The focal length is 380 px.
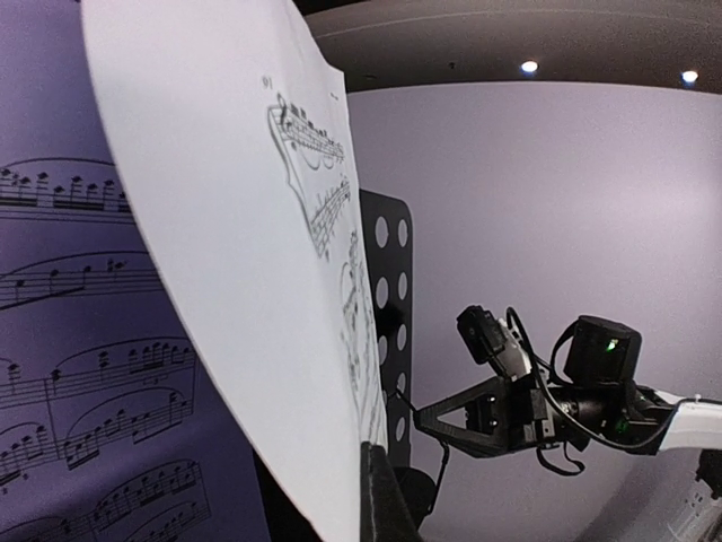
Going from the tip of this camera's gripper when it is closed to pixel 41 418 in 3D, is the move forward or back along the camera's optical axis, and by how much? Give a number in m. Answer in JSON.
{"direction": "back", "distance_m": 0.018}

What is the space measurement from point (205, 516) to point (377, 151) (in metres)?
0.662

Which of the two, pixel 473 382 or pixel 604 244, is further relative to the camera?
pixel 473 382

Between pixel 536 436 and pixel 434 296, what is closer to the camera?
pixel 536 436

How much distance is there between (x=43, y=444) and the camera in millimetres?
75

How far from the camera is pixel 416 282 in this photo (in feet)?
2.262

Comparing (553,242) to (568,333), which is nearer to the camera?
(568,333)

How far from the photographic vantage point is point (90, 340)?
9.2cm

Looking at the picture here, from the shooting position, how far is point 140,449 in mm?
104

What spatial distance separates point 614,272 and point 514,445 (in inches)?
16.97

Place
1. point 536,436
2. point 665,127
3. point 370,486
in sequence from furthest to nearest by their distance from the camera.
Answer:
point 665,127, point 536,436, point 370,486

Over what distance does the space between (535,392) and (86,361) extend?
30.3 centimetres

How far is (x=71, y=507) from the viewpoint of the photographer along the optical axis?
0.255 feet

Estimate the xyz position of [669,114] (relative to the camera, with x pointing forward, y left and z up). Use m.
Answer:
(0.476, -0.538, 0.261)

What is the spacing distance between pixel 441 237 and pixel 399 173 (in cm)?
14.0

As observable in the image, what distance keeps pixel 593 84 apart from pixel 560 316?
412mm

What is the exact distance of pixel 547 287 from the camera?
1.955ft

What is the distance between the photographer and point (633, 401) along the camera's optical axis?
29.7 centimetres

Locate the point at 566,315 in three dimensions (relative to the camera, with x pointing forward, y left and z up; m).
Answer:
(0.585, -0.356, -0.084)

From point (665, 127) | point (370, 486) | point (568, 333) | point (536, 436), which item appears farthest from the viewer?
point (665, 127)

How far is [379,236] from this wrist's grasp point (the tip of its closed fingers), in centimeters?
19.4

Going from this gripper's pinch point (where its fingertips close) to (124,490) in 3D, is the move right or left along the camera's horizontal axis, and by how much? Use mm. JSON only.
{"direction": "left", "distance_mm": 77}

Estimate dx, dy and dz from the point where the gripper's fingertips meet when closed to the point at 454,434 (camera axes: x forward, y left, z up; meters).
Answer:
(0.188, -0.077, -0.083)

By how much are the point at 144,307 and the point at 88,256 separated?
25 millimetres

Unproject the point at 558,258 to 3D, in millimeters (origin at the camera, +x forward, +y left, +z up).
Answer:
(585, -337, 13)

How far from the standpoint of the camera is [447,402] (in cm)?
29.8

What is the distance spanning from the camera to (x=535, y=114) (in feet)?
1.905
